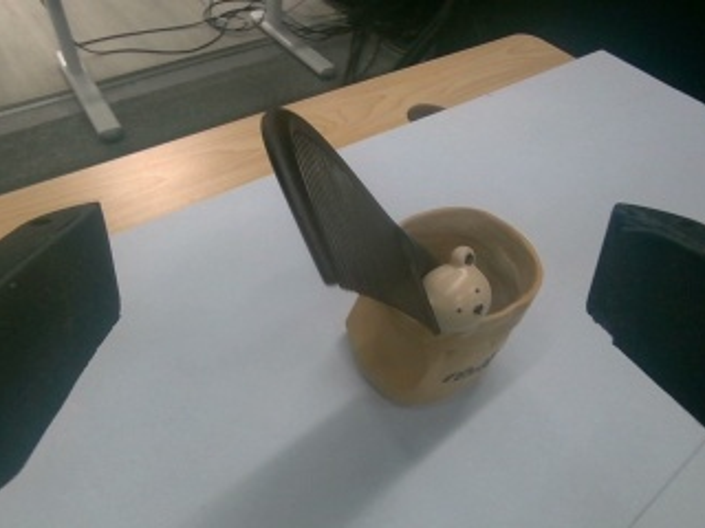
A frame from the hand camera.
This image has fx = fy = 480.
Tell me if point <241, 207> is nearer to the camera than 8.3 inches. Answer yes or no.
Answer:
No
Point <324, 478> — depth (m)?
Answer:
0.228 metres
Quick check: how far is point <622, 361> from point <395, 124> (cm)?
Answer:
27.6 centimetres
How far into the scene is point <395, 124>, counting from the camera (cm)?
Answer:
45.5 centimetres
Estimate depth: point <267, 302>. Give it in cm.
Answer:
28.7 centimetres
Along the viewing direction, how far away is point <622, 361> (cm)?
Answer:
29.5 centimetres
